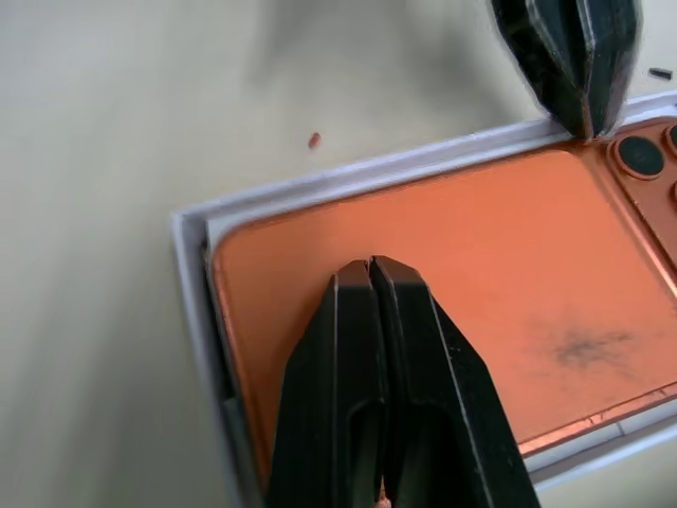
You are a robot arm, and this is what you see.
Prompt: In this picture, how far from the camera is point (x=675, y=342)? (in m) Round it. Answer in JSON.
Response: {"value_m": 0.10}

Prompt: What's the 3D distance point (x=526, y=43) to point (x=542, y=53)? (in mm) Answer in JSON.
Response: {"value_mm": 5}

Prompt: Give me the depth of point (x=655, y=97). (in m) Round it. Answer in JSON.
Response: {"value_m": 0.14}

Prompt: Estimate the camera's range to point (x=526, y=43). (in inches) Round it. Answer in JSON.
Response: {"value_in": 4}

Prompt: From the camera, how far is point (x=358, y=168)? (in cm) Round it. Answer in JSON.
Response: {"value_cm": 11}

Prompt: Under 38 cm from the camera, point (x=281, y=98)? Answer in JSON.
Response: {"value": true}

